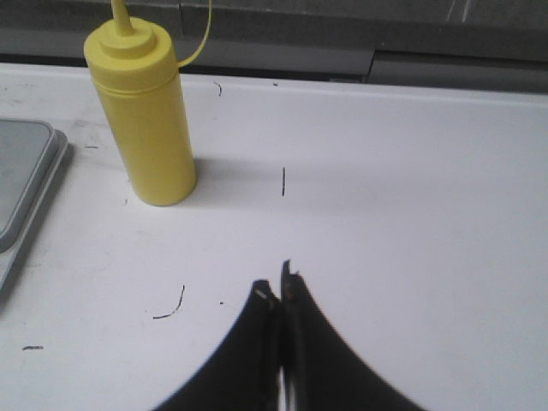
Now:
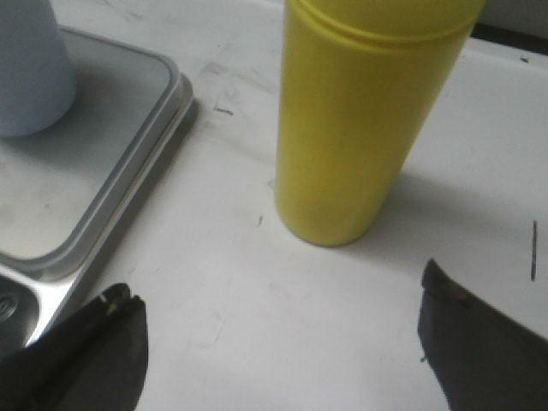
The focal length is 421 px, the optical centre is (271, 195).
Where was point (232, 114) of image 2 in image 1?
[97, 147]
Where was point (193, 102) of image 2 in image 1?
[69, 145]
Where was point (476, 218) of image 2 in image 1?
[252, 173]
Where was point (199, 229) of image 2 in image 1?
[88, 215]
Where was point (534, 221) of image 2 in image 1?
[283, 167]
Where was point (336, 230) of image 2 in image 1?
[168, 192]
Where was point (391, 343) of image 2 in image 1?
[210, 243]
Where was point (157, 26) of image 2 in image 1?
[34, 105]
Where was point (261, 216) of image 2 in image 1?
[126, 199]
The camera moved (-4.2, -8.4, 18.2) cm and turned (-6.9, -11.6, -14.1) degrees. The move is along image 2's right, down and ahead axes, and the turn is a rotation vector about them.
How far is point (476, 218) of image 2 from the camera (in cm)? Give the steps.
Match in image 1: (252, 173)
Lens distortion: small
With the camera's turn undone = (252, 173) rotated by (6.9, 11.6, 14.1) degrees = (350, 128)
Parallax in x = 350 - 476 = -126 px
Pixels from centre = 350 - 271 = 79 px
Depth = (focal length * move right - pixels from centre * move ahead) / parallax = (421 * (-4.2) - 79 * 18.2) / (-126) = (-1768.2 - 1437.8) / (-126) = -3206 / (-126) = 25.4 cm
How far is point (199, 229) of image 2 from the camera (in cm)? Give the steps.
Match in image 1: (88, 215)
Lens distortion: small
With the camera's turn undone = (88, 215) rotated by (6.9, 11.6, 14.1) degrees = (187, 132)
Parallax in y = 132 - 229 = -97 px
Pixels from centre = 132 - 195 = -63 px
Depth = (focal length * move down - pixels from centre * move ahead) / parallax = (421 * (-8.4) - (-63) * 18.2) / (-97) = (-3536.4 - (-1146.6)) / (-97) = -2389.8 / (-97) = 24.6 cm
